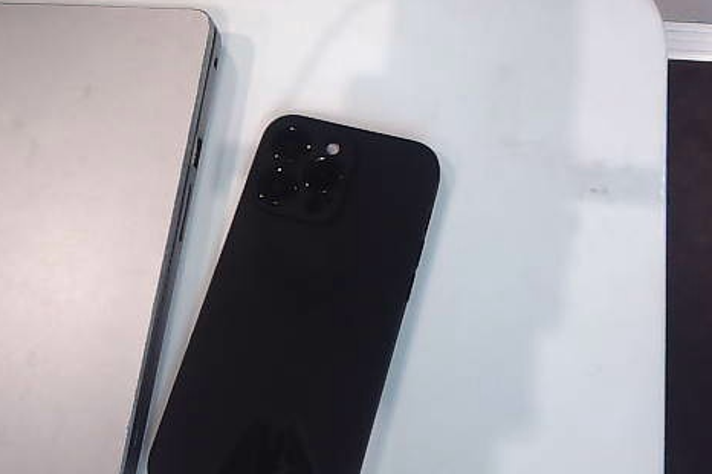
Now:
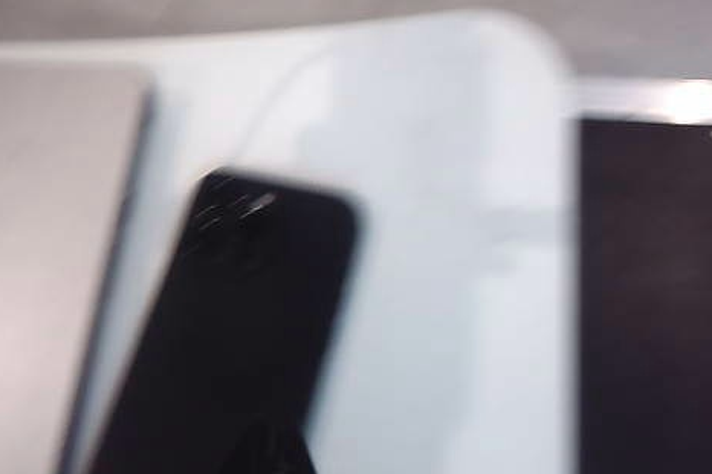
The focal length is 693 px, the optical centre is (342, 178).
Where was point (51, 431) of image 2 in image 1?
[128, 376]
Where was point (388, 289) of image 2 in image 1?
[464, 241]
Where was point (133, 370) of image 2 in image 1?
[207, 318]
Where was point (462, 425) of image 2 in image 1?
[541, 380]
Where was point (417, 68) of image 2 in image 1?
[495, 8]
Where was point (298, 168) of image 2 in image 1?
[369, 115]
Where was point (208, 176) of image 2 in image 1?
[275, 123]
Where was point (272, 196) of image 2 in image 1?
[339, 146]
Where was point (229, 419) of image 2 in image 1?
[305, 368]
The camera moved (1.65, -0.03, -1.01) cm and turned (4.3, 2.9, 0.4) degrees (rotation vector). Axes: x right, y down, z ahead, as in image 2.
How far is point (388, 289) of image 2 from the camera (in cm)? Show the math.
Same point in image 1: (464, 241)
Lens distortion: small
Corrected for the turn = (464, 241) rotated by (-4.3, -2.9, -0.4) degrees = (430, 292)
Shift in x = 430 − 388 = 42 px
Pixels from centre = 430 − 342 = 88 px
Depth = (focal length × move right − pixels from centre × move ahead) ÷ shift = (693 × 1.65 − 88 × (-1.01)) ÷ 42 = (1143.45 − (-88.88)) ÷ 42 = 1232.33 ÷ 42 = 29.3 cm
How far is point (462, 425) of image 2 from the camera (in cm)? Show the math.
Same point in image 1: (541, 380)
Lens distortion: small
Corrected for the turn = (541, 380) rotated by (-4.3, -2.9, -0.4) degrees = (510, 433)
Shift in x = 510 − 462 = 48 px
Pixels from centre = 510 − 342 = 168 px
Depth = (focal length × move right − pixels from centre × move ahead) ÷ shift = (693 × 1.65 − 168 × (-1.01)) ÷ 48 = (1143.45 − (-169.68)) ÷ 48 = 1313.13 ÷ 48 = 27.4 cm
